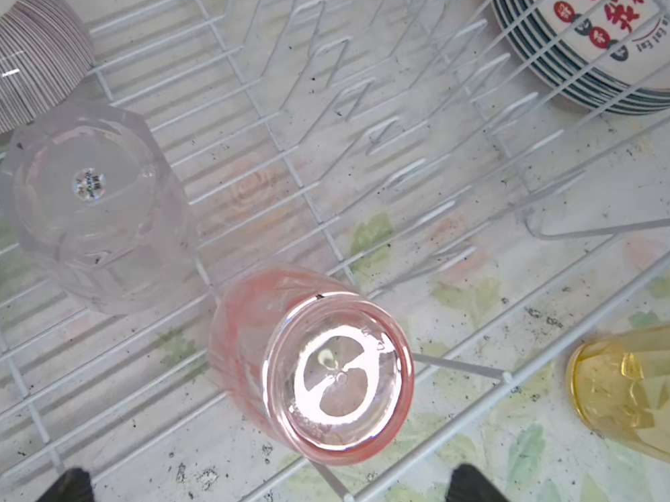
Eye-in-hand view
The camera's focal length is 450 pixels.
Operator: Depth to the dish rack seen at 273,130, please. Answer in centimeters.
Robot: It's roughly 31.7 centimeters from the lens.
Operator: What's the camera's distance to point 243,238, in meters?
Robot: Somewhere near 0.295 meters.
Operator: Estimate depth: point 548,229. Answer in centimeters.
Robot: About 36.4 centimeters.
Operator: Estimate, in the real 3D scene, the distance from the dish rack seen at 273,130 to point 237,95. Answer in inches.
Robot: That's roughly 1.4 inches.
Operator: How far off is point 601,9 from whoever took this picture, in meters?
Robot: The depth is 0.384 meters.
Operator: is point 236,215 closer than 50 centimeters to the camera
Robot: yes
